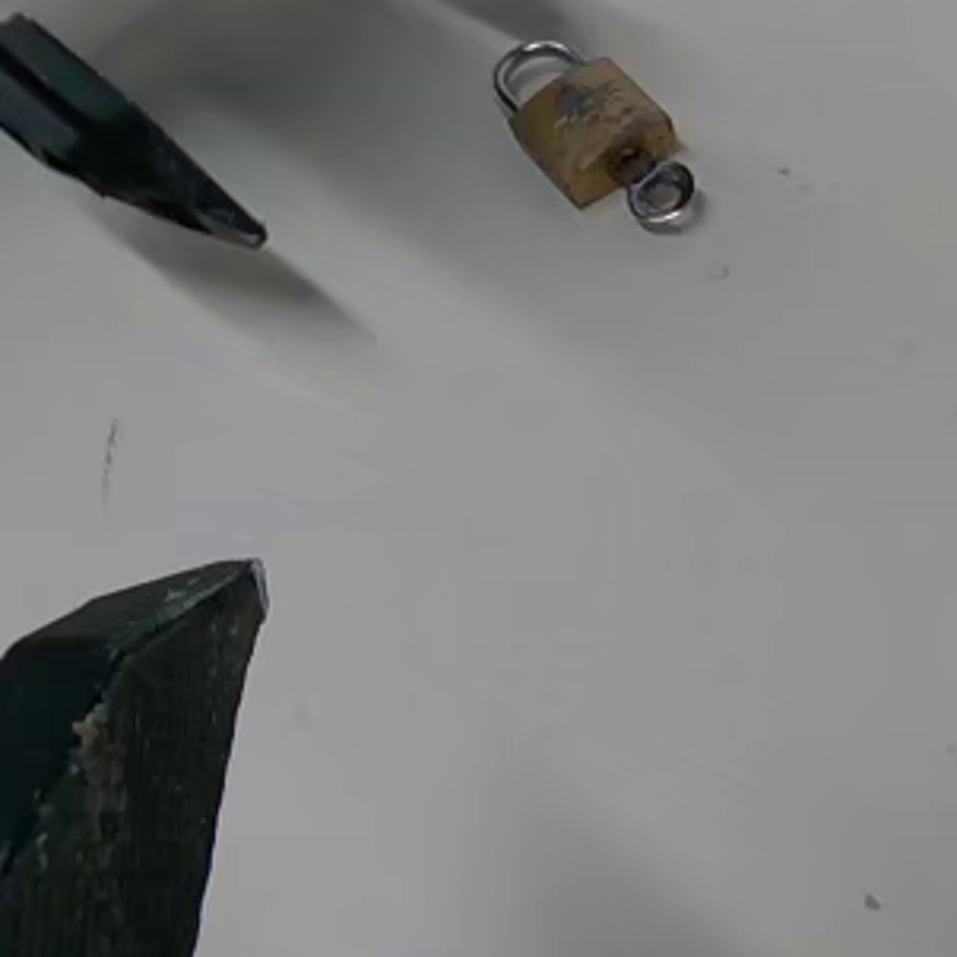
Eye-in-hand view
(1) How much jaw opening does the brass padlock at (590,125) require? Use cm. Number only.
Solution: 2.3
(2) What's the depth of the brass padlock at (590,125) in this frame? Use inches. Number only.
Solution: 9.0
